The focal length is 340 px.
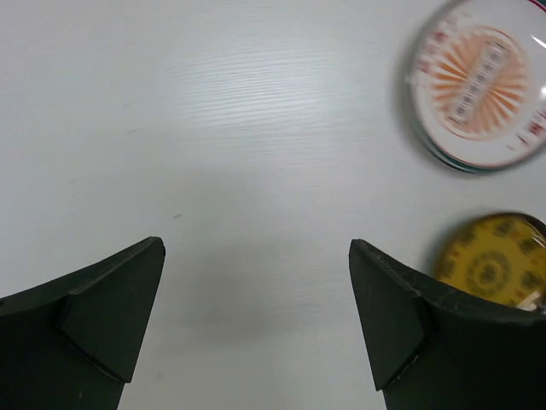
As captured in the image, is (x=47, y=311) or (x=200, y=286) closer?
(x=47, y=311)

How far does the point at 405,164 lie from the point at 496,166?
0.296 feet

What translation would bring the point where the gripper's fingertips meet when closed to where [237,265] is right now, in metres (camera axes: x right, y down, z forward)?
(-0.026, 0.044, 0.212)

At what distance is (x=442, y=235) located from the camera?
0.375 meters

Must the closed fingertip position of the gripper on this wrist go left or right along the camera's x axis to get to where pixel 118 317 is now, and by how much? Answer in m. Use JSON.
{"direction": "left", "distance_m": 0.043}

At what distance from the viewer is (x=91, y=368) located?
0.092 meters

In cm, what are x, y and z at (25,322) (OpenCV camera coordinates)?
(-4.9, 2.3, 6.8)

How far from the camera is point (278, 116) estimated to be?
345 millimetres

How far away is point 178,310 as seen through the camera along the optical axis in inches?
14.28

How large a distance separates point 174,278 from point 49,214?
0.143 m

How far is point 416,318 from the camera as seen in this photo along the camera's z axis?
8.1 centimetres

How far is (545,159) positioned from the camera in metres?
0.373

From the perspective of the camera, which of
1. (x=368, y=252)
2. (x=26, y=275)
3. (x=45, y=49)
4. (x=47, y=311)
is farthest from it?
(x=26, y=275)

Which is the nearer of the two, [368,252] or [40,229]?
[368,252]

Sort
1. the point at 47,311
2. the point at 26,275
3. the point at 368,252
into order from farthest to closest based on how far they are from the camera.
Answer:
the point at 26,275, the point at 368,252, the point at 47,311

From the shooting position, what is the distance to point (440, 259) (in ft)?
1.204

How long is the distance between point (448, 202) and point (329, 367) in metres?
0.230

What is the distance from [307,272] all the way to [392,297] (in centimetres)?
27.4

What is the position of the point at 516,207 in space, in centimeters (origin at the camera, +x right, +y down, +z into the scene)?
(28.5, -0.1, 37.8)

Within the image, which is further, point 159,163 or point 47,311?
point 159,163

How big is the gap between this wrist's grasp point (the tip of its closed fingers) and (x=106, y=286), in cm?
6.6

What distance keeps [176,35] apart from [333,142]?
0.191 metres

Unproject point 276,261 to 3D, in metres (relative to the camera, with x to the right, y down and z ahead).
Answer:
(0.011, 0.058, 0.364)

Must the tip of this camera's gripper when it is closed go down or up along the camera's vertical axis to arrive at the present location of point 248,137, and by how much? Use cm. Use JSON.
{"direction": "up", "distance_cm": 9.0}

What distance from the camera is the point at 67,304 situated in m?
0.081

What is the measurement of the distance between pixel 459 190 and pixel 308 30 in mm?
237

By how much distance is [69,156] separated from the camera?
1.098 feet
